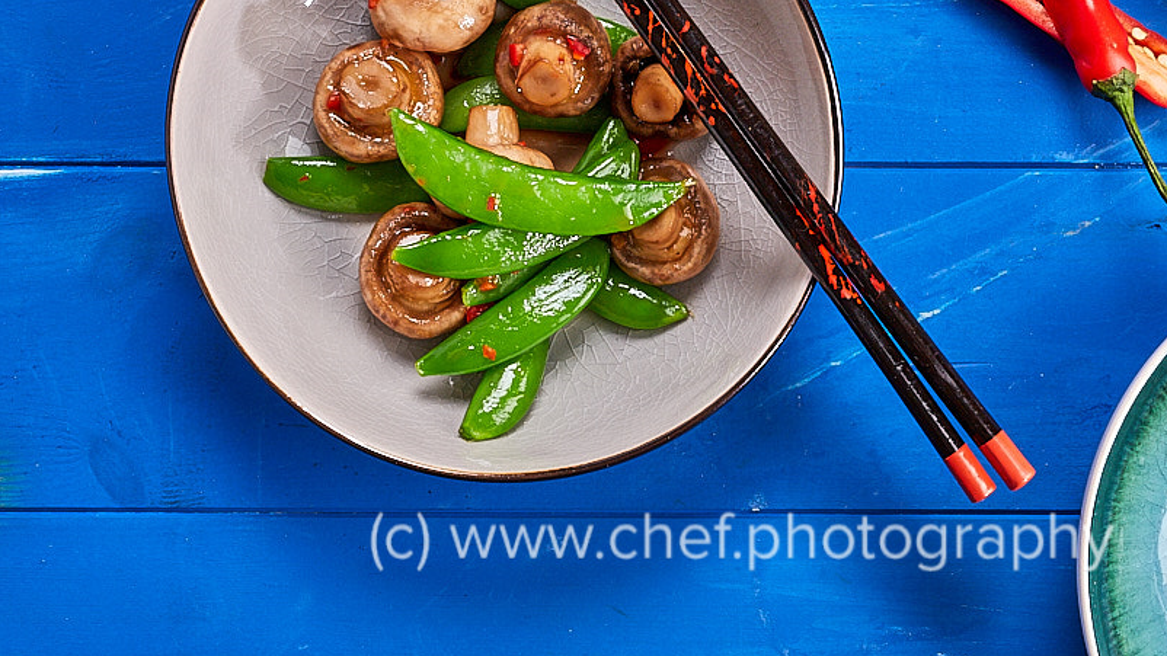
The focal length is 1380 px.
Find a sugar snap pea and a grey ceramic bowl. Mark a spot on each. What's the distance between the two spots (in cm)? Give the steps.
Sugar snap pea: pixel (521, 185), depth: about 32.3 cm
Grey ceramic bowl: pixel (315, 250), depth: about 35.5 cm
Offset in the image plane: about 5.9 cm
Depth offset = 35.5 - 32.3 = 3.2 cm
Total distance = sqrt(offset in the image plane^2 + depth offset^2) = sqrt(5.9^2 + 3.2^2) = 6.7 cm
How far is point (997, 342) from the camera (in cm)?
37.3
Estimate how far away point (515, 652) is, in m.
0.374
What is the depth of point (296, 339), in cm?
34.4
